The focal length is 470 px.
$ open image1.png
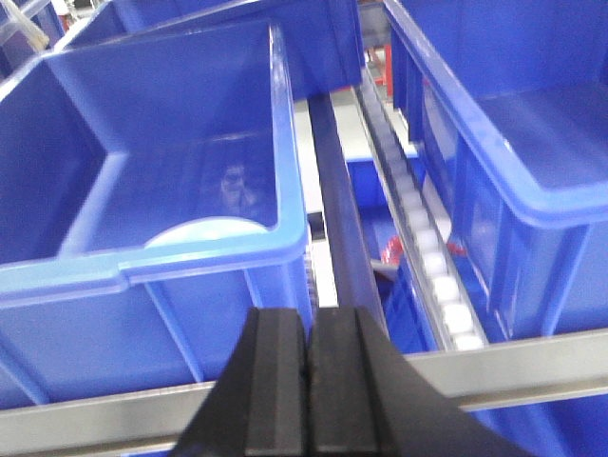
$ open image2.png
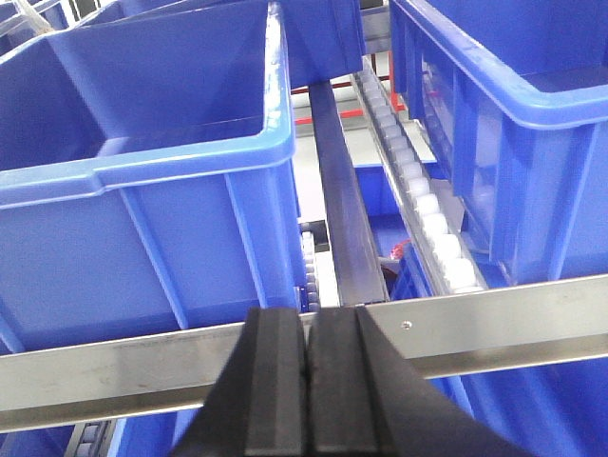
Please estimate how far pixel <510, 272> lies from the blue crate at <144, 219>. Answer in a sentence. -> As the crow flies, pixel <510, 272> to the blue crate at <144, 219> is 0.28 meters.
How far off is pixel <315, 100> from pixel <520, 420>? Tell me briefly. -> Pixel <520, 420> and pixel <315, 100> sit about 0.62 meters from each other.
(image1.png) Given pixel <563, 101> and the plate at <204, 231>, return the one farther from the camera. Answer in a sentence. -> Looking at pixel <563, 101> and the plate at <204, 231>, the one further back is pixel <563, 101>.
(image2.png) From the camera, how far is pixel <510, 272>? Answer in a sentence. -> Seen from the camera, pixel <510, 272> lies at a depth of 0.37 meters.
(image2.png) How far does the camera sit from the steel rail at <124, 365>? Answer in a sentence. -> Relative to the camera, the steel rail at <124, 365> sits at a depth of 0.39 meters.
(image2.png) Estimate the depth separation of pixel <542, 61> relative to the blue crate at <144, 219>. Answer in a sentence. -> The distance from the camera to pixel <542, 61> minus the distance to the blue crate at <144, 219> comes out to 0.38 meters.
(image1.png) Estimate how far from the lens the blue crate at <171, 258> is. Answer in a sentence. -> Looking through the camera, the blue crate at <171, 258> is about 0.30 meters away.
